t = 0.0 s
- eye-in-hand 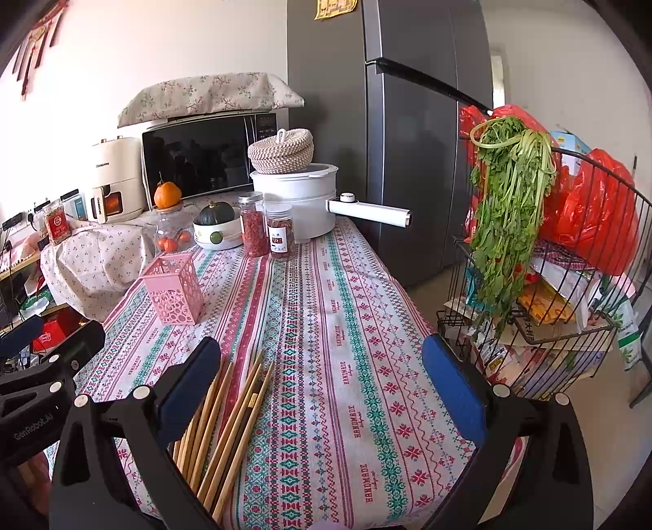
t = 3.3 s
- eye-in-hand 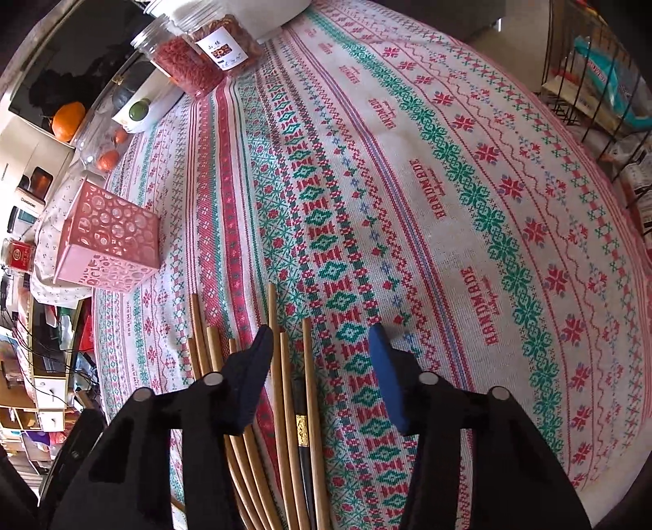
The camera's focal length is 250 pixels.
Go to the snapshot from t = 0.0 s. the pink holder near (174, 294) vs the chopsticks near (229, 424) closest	The chopsticks.
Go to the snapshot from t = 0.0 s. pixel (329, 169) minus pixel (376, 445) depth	41.5 centimeters.
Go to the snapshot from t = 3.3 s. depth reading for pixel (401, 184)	14.0 centimeters.
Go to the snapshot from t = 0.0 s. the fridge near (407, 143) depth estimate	67.7 centimeters.
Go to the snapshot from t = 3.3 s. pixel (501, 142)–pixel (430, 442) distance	17.1 centimeters.
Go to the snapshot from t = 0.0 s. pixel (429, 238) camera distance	92.4 centimeters.
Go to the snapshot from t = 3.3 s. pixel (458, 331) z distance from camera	11.0 centimeters.
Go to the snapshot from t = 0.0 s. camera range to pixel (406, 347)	32.6 centimeters.
